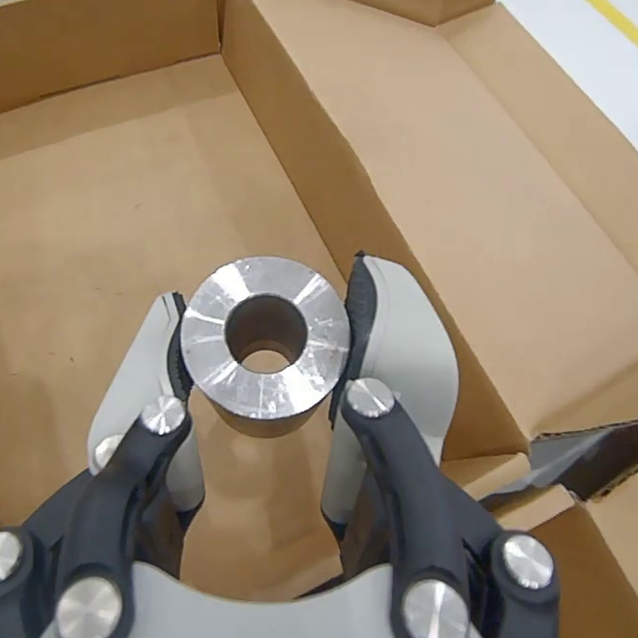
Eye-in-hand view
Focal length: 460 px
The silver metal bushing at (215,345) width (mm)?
That'd be about 40 mm.
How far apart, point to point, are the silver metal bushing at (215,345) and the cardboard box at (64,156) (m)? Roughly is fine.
Estimated: 0.24 m.
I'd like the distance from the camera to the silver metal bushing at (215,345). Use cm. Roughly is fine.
11 cm.
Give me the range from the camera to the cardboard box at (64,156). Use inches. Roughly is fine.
About 11 in.
